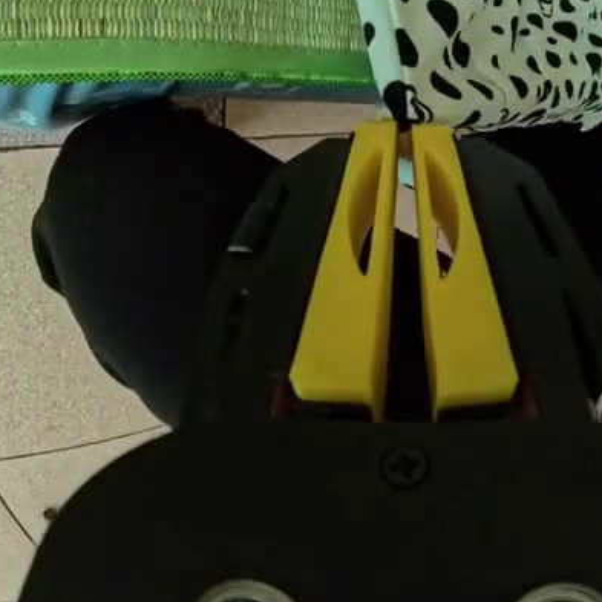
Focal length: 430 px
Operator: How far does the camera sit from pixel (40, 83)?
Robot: ~0.173 m
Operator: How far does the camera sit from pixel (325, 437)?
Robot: ~0.062 m
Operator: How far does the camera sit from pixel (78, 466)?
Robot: ~1.013 m
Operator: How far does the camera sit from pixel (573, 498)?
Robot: ~0.050 m
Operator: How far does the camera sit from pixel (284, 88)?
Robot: ~0.239 m
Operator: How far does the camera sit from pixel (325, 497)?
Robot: ~0.058 m
